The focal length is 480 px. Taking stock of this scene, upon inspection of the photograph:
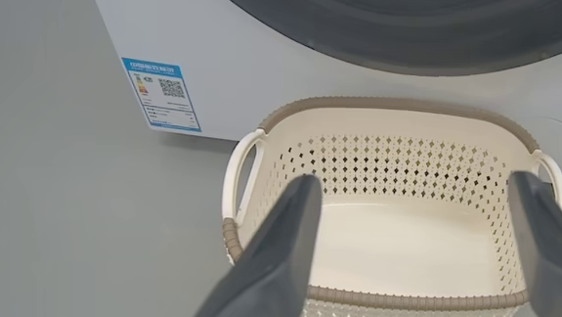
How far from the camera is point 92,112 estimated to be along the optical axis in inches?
28.16

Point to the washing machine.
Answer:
(172, 34)

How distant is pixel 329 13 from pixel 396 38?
0.193 feet

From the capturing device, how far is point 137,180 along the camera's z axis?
2.062 ft

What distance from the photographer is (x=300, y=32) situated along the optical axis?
415 mm

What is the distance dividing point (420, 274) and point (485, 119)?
0.18 m

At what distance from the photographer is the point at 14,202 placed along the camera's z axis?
622mm

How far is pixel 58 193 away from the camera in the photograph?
2.055 feet

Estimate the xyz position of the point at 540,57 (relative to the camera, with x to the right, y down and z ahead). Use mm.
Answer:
(212, -83, 358)

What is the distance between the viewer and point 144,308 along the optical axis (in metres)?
0.52

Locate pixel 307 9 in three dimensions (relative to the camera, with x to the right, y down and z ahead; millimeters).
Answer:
(21, -123, 399)

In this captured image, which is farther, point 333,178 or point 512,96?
point 333,178

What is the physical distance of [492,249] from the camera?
0.50 metres

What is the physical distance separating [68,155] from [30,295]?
18.8 centimetres

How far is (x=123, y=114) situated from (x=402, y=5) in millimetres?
454

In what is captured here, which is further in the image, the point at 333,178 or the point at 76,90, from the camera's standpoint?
the point at 76,90

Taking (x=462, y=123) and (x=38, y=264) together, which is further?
(x=38, y=264)

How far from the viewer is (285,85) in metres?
0.52
